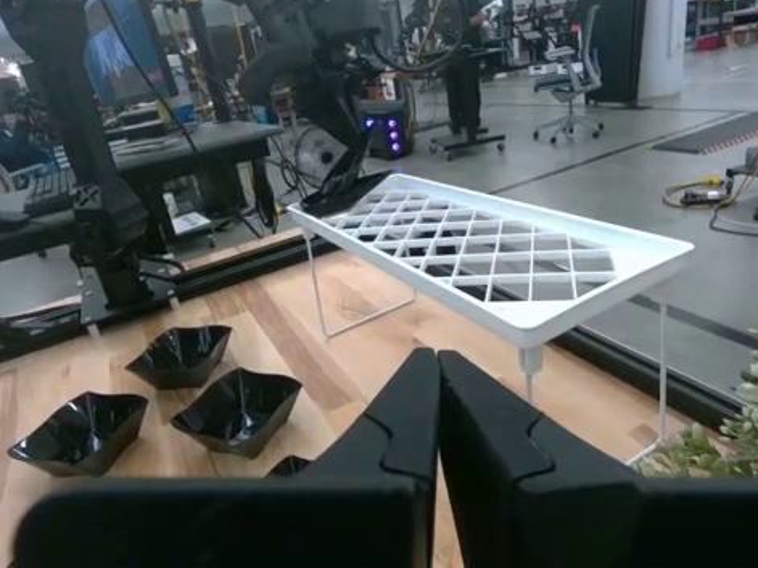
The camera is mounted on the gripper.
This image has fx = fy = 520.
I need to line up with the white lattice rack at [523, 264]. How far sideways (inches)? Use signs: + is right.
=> +3.2
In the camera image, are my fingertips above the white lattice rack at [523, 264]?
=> no
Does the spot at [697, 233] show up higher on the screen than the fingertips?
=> yes
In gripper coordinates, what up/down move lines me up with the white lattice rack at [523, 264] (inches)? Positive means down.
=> +2.3
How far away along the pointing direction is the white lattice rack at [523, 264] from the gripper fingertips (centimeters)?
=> 23.9
